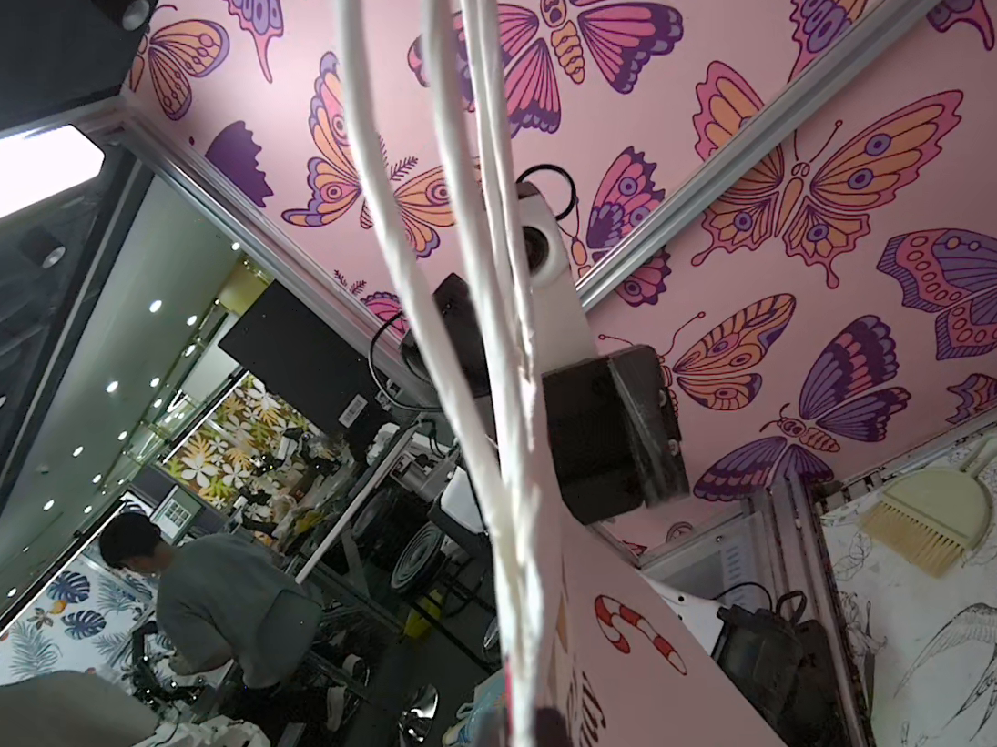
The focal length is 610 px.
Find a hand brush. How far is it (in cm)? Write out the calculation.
Location: (930, 516)
Endpoints: (924, 469), (981, 540)
Span in the image = sqrt((981 - 924)**2 + (540 - 469)**2) = 91 px
Actual span ~ 9.5 cm
Depth = focal length * actual span / span in the image = 610 * 9.5 / 91 = 63.7 cm
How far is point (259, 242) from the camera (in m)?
0.78
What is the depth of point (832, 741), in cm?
57.7
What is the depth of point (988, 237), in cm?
62.6
